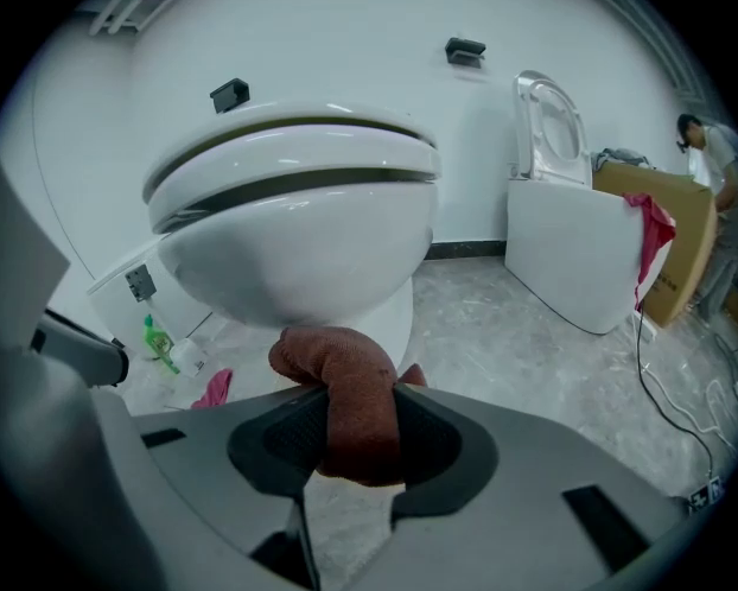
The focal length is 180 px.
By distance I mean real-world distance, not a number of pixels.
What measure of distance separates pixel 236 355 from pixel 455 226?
1117 mm

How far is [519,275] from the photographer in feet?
2.22

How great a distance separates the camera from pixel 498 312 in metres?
0.53

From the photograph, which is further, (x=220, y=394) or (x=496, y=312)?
(x=496, y=312)

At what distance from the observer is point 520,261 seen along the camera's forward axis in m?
0.65

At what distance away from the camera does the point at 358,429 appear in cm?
7.3

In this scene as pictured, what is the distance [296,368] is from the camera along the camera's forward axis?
105 mm

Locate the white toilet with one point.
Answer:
[298, 249]

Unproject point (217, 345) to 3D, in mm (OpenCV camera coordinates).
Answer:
(-583, 195, 553)

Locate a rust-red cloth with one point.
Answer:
[333, 356]

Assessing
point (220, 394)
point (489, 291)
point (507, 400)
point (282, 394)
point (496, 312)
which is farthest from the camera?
point (489, 291)

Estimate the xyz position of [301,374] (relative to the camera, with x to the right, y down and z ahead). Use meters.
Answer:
(-0.043, 0.051, 0.105)

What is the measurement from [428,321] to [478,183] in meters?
0.75

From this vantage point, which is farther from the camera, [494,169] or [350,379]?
[494,169]

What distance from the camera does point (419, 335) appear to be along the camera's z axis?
0.51m

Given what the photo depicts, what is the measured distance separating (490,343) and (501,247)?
735mm

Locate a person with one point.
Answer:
(706,150)

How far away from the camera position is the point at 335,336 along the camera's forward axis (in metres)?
0.10

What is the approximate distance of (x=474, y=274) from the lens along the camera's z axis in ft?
2.49

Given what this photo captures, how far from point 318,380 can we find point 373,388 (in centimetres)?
3.4
